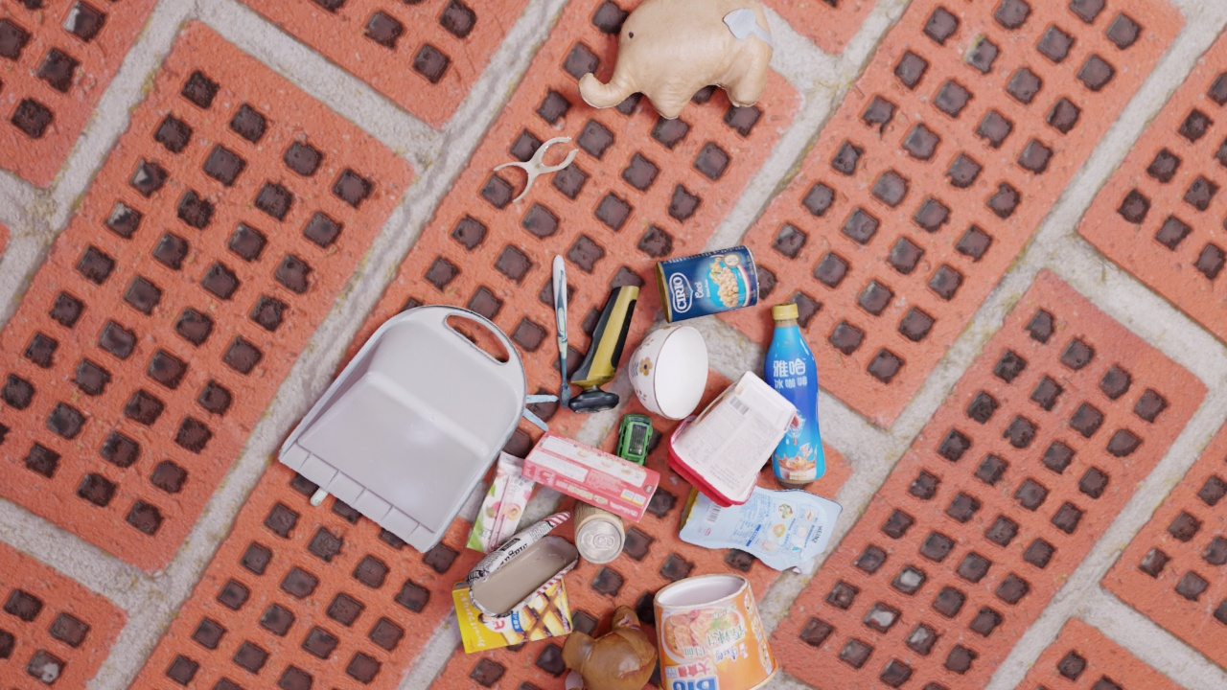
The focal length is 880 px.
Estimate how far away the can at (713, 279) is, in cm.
104.5
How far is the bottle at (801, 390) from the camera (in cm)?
107.8
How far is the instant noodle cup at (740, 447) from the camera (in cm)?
103.6
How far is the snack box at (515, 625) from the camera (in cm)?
112.0
